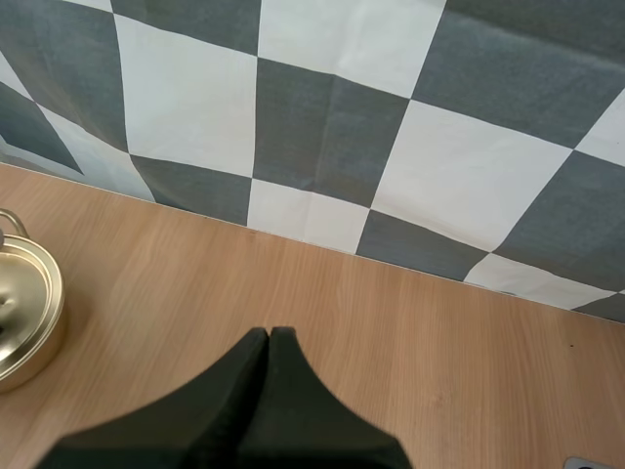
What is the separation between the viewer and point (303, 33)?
0.348m

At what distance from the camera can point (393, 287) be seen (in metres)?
0.514

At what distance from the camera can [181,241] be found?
0.510 meters

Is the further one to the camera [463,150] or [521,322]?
[521,322]

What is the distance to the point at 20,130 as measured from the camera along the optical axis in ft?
1.950

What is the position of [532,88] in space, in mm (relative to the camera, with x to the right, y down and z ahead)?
(187, -129, 322)

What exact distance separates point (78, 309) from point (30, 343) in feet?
0.304

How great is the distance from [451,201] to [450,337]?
0.179m

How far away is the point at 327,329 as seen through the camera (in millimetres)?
470

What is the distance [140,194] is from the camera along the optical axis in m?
0.555

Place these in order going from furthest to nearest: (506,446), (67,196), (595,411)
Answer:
1. (67,196)
2. (595,411)
3. (506,446)

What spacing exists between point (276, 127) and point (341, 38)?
4.82 inches

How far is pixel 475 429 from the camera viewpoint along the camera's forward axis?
1.404 feet

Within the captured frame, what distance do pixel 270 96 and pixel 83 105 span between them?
24.1 cm

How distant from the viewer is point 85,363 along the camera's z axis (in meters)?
0.410

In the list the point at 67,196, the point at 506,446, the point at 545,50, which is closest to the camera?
the point at 545,50

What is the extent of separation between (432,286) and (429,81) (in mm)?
281

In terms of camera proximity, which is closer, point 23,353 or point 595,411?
point 23,353

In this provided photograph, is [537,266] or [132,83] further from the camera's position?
[537,266]

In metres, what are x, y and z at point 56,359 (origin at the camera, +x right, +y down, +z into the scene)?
(-0.282, 0.132, 0.409)

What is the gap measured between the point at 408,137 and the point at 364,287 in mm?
209

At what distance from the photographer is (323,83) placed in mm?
377

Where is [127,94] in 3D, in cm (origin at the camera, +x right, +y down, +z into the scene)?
(-21.6, -16.6, 43.3)
